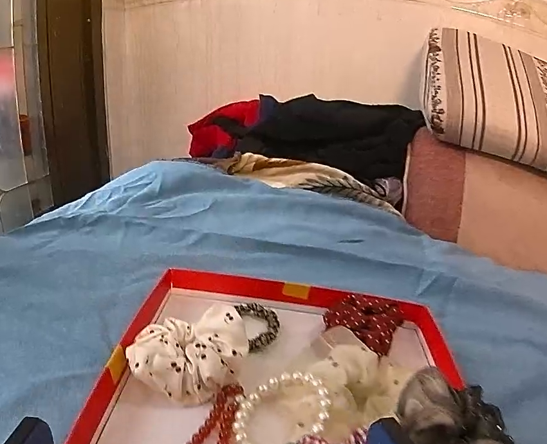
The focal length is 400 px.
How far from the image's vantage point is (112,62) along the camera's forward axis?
1.081 meters

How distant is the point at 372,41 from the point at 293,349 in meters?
0.841

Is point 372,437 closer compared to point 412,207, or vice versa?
point 372,437

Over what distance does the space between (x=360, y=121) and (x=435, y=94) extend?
0.709ft

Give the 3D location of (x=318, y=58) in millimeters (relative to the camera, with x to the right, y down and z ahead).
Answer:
(126, -423, 952)

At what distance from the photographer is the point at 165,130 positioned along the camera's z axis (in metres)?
1.162

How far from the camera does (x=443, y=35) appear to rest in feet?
2.279

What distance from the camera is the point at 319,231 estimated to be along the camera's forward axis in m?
0.584

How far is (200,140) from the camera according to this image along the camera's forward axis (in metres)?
0.994

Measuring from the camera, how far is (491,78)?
2.063 ft

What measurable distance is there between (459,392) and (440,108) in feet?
1.804

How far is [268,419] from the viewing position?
236 mm

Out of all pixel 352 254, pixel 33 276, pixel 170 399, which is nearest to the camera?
pixel 170 399

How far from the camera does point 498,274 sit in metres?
0.554

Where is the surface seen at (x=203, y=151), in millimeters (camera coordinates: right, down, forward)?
(-171, -183, 986)

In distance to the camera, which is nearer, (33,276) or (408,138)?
(33,276)

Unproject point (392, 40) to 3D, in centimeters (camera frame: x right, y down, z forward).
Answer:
(30.3, -45.9, 87.5)

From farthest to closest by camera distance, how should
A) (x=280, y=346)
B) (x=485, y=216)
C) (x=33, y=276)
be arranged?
(x=485, y=216) → (x=33, y=276) → (x=280, y=346)

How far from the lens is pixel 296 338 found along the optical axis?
33.0 cm

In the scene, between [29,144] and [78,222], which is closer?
[78,222]

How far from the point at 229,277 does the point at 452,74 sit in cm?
56.7

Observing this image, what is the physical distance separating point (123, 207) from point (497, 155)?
660 mm

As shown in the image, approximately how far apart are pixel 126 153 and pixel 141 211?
0.697 m
